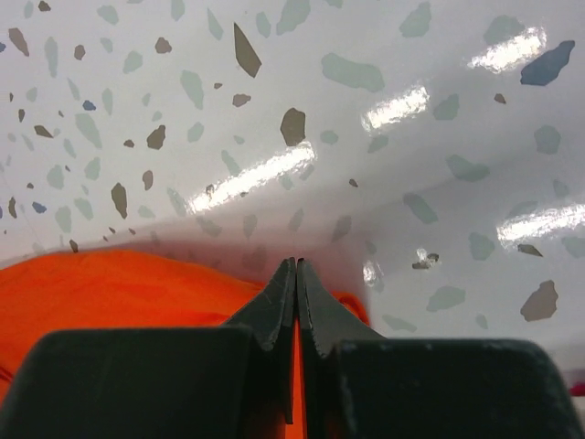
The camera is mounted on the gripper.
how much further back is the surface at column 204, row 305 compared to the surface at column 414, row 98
6.6 cm.
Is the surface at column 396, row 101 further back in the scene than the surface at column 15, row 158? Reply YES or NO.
NO.
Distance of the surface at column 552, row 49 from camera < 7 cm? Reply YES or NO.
NO.
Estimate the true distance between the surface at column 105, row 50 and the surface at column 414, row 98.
18.3 cm.
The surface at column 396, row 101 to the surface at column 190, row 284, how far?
16.0 cm.
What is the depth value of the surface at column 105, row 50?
21.4 cm.
